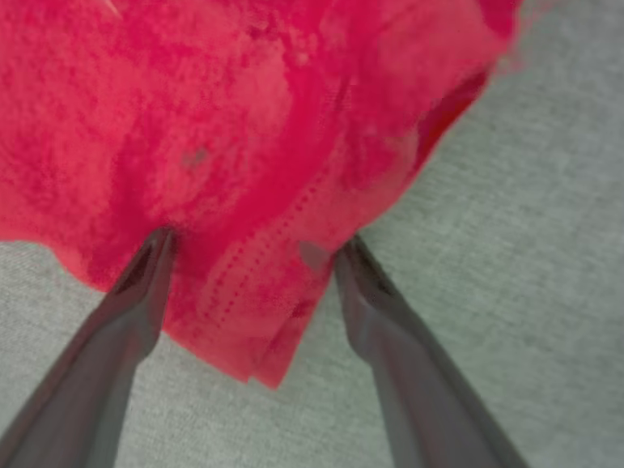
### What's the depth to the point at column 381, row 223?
Somewhere near 0.098 m.

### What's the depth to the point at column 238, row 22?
Somewhere near 0.079 m.

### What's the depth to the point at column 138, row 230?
Somewhere near 0.097 m.

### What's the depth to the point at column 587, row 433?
Somewhere near 0.120 m.

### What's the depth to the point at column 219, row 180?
Somewhere near 0.092 m.

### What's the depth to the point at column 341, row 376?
Somewhere near 0.114 m.

